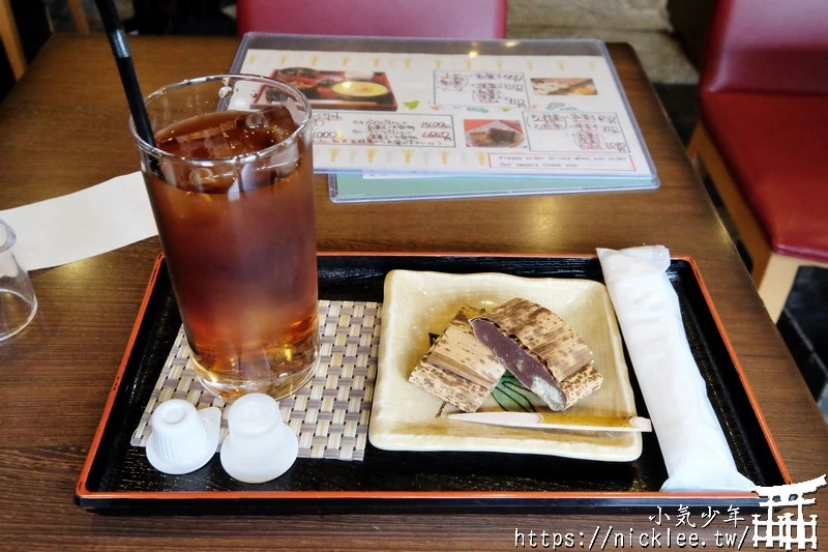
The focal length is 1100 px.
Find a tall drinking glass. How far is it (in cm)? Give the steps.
Pixel: (236, 227)
Endpoints: (214, 78), (261, 391)
Size in pixels = sqrt((261 - 214)**2 + (391 - 78)**2) = 317 px
Physical size ~ 15.0 cm
Distance from the camera = focal length * physical size / size in pixels = 1100 * 15.0 / 317 = 52.1 cm
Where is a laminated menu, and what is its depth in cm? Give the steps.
Pixel: (457, 111)
Endpoints: (234, 70), (638, 133)
Size in pixels = sqrt((638 - 234)**2 + (133 - 70)**2) = 409 px
Physical size ~ 28.6 cm
Distance from the camera = focal length * physical size / size in pixels = 1100 * 28.6 / 409 = 76.9 cm
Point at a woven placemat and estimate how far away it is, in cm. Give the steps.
Pixel: (313, 404)
Endpoints: (145, 408), (375, 375)
Size in pixels = sqrt((375 - 145)**2 + (408 - 375)**2) = 232 px
Physical size ~ 11.8 cm
Distance from the camera = focal length * physical size / size in pixels = 1100 * 11.8 / 232 = 55.9 cm
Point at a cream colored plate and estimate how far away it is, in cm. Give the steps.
Pixel: (489, 291)
Endpoints: (379, 353), (629, 384)
Size in pixels = sqrt((629 - 379)**2 + (384 - 353)**2) = 252 px
Physical size ~ 13.0 cm
Distance from the camera = focal length * physical size / size in pixels = 1100 * 13.0 / 252 = 56.7 cm
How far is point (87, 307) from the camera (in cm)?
60.8
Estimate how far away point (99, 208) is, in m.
0.676
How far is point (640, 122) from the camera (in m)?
0.774
